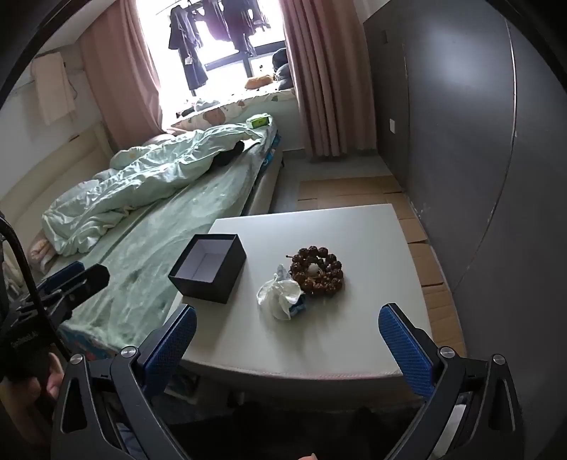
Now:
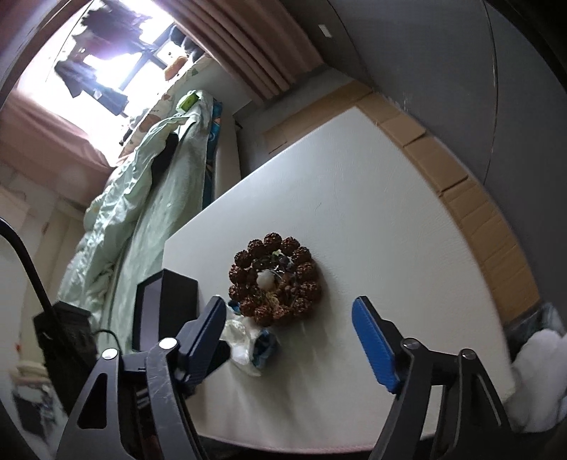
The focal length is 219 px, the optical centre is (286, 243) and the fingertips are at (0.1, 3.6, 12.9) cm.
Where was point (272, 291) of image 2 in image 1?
[313, 276]
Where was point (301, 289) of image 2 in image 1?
[332, 280]
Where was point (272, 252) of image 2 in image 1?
[320, 257]
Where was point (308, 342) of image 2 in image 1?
[325, 309]
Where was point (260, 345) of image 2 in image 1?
[300, 299]
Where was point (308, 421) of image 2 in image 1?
[313, 355]
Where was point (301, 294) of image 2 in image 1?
[332, 282]
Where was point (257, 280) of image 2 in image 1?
[310, 266]
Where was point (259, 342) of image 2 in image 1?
[300, 297]
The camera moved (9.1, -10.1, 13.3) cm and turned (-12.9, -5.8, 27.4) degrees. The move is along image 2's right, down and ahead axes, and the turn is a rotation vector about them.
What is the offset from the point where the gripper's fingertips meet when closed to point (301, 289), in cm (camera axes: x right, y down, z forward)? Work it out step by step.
Same point in image 1: (332, 280)
Lens distortion: small
With the camera's turn undone = (332, 280) rotated by (12.9, 5.8, -27.4) degrees = (356, 201)
Shift in y = 201 - 289 = -88 px
Pixels from centre = 201 - 243 = -42 px
Depth = (focal length × move down - pixels from centre × move ahead) / shift = (219 × (-10.1) - (-42) × 13.3) / (-88) = (-2211.9 - (-558.6)) / (-88) = -1653.3 / (-88) = 18.8 cm
Right of the camera = (x - centre x) × depth / focal length = (301 - 286) × 18.8 / 219 = 1.3 cm
Down from the camera = (y - centre y) × depth / focal length = (289 - 243) × 18.8 / 219 = 3.9 cm
From the fingertips = (right, down, depth) - fingertips = (1.3, 3.9, 18.8) - (0.1, 3.6, 12.9) = (1.2, 0.3, 5.9) cm
If I closed now, would that point be between the fingertips? no
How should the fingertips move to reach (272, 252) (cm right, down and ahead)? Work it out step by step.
Same point in image 1: (320, 257)
Lens distortion: small
With the camera's turn undone = (320, 257) rotated by (12.9, 5.8, -27.4) degrees = (334, 186)
Shift in y = 186 - 252 = -66 px
Pixels from centre = 186 - 243 = -57 px
Depth = (focal length × move down - pixels from centre × move ahead) / shift = (219 × (-10.1) - (-57) × 13.3) / (-66) = (-2211.9 - (-758.1)) / (-66) = -1453.8 / (-66) = 22.0 cm
Right of the camera = (x - centre x) × depth / focal length = (272 - 286) × 22.0 / 219 = -1.4 cm
Down from the camera = (y - centre y) × depth / focal length = (252 - 243) × 22.0 / 219 = 0.9 cm
From the fingertips = (right, down, depth) - fingertips = (-1.4, 0.9, 22.0) - (0.1, 3.6, 12.9) = (-1.5, -2.7, 9.1) cm
If I closed now, would that point be between the fingertips? no
